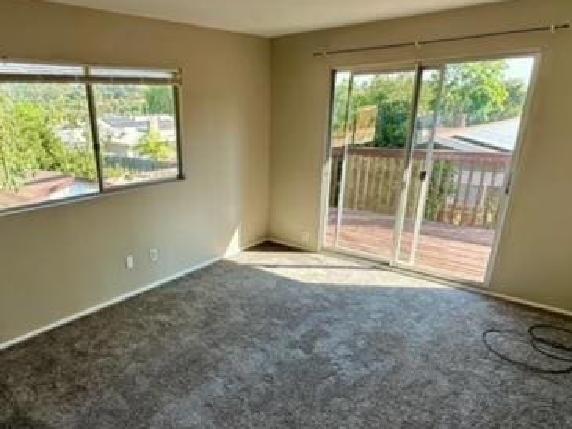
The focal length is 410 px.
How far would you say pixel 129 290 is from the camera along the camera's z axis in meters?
3.45

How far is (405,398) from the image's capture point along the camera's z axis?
7.74ft

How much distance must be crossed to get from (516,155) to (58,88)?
3.41 metres

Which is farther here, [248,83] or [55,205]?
[248,83]

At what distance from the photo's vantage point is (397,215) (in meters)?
4.20

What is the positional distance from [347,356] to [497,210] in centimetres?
189

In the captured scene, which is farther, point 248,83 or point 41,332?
point 248,83

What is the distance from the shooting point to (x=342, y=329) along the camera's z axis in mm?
3074

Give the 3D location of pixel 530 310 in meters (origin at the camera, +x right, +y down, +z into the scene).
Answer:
(1.89, 0.80, 3.51)

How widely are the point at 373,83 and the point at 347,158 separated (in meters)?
0.77

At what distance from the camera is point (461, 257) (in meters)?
4.35

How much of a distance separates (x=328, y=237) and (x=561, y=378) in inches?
99.1

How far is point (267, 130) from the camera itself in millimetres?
4774

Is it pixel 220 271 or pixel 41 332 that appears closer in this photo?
pixel 41 332

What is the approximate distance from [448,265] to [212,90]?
2840 mm

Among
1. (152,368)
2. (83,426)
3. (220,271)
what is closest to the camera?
(83,426)

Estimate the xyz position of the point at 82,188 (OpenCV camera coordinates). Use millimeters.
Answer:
(-1600, -195, 3018)

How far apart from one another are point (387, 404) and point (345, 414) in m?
0.26

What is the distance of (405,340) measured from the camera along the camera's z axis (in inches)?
117

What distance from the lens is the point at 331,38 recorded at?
4.16 meters

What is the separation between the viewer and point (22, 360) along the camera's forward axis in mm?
2428

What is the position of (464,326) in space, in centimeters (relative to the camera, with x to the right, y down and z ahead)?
(130, 86, 322)

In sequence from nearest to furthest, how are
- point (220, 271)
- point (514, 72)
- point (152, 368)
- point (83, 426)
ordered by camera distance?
point (83, 426), point (152, 368), point (514, 72), point (220, 271)
